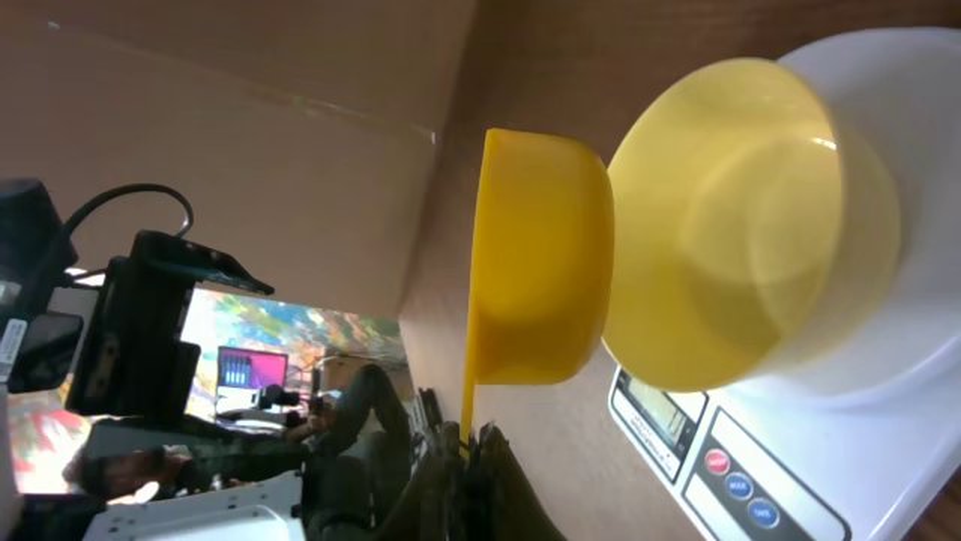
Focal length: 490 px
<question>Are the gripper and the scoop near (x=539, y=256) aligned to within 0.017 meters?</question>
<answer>No.</answer>
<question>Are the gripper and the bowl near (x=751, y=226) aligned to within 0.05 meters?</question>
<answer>No.</answer>
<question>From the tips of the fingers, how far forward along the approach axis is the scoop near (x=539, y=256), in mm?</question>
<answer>20 millimeters.</answer>
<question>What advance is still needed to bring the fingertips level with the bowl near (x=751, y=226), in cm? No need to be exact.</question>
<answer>12 centimeters.</answer>
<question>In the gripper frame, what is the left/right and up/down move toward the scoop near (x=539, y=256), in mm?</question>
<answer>Right by 13 millimeters / up by 32 millimeters.</answer>
